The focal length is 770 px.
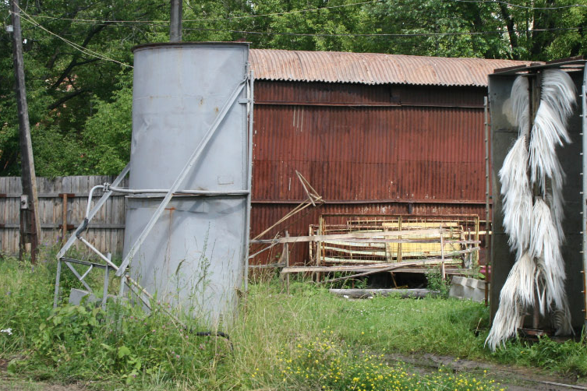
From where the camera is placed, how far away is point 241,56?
8832 millimetres

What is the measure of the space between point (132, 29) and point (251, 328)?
874 inches

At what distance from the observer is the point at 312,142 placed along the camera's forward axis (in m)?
17.2

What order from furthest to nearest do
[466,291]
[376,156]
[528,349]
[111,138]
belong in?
[111,138] → [376,156] → [466,291] → [528,349]

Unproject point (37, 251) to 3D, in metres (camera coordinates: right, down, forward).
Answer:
(-5.39, 1.19, 16.46)

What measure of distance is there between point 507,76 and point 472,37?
1591 centimetres

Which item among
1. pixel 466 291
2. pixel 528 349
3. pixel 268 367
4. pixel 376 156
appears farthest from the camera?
pixel 376 156

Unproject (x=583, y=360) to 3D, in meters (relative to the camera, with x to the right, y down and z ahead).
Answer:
(3.17, 1.80, 8.29)

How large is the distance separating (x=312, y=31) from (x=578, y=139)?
21.2 m

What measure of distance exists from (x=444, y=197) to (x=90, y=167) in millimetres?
11564

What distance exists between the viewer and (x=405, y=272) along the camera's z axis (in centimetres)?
1616

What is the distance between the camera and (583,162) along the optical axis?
8.72 meters

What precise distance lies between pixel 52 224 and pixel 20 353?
37.2 ft

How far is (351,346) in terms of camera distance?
27.8 feet

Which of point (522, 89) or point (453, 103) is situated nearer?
point (522, 89)

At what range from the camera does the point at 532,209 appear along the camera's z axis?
29.1 feet

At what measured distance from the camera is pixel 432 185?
17.7 metres

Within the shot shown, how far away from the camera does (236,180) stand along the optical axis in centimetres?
878

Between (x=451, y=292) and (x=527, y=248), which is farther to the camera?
(x=451, y=292)

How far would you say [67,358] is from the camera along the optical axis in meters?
7.43

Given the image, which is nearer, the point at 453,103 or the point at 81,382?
the point at 81,382

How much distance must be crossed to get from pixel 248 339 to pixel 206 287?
5.14 ft

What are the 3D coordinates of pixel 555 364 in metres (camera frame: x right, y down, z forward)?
(2.92, 1.88, 8.47)
